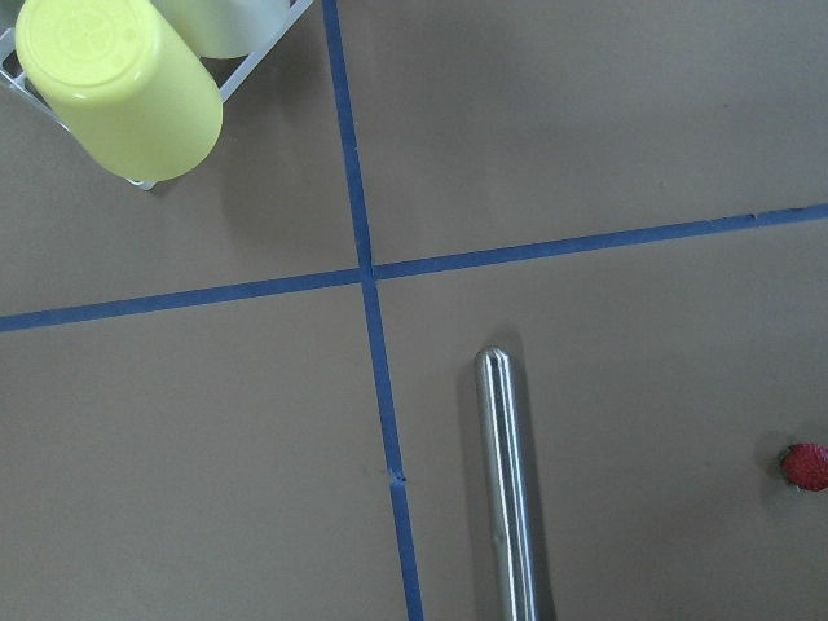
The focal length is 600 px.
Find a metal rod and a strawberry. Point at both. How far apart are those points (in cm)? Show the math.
Metal rod: at (496, 374), depth ≈ 38.3 cm
Strawberry: at (806, 459), depth ≈ 38.3 cm
Gap in the image plane ≈ 20.6 cm
Depth gap = 38.3 - 38.3 = 0.0 cm
Straight-line distance = √(gap in the image plane² + depth gap²) = √(20.6² + 0.0²) = 20.6 cm
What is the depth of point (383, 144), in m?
0.400
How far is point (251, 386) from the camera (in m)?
0.391
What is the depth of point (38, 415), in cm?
38.5
